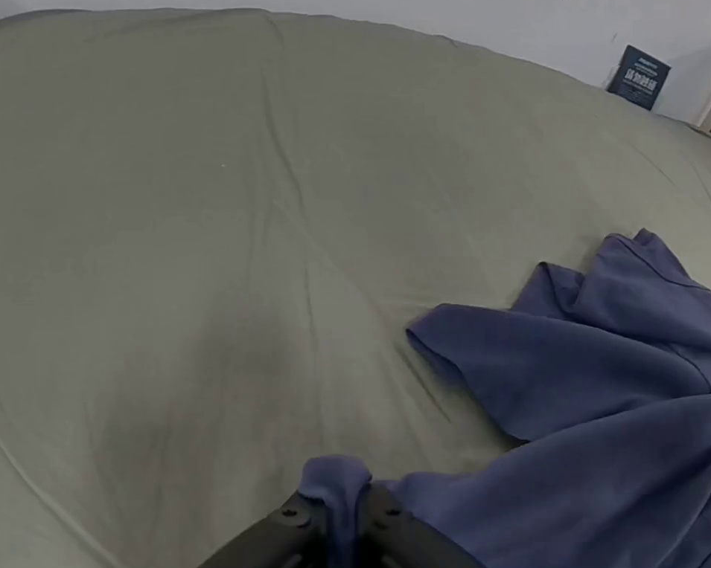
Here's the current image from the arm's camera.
**Question:** Is the distance from the camera to the point at (374, 21) smaller than the distance from the camera to the point at (600, 298)? Yes or no?
**Answer:** No

**Question:** Is the distance from the camera to the point at (489, 281) smaller than the distance from the camera to the point at (525, 11)? Yes or no?
**Answer:** Yes

**Question:** Is the distance from the camera to the point at (186, 456) smaller than the distance from the camera to the point at (642, 362)? Yes or no?
**Answer:** Yes

**Question:** What is the distance between the camera and the point at (593, 43)?
**Answer:** 81.8 cm

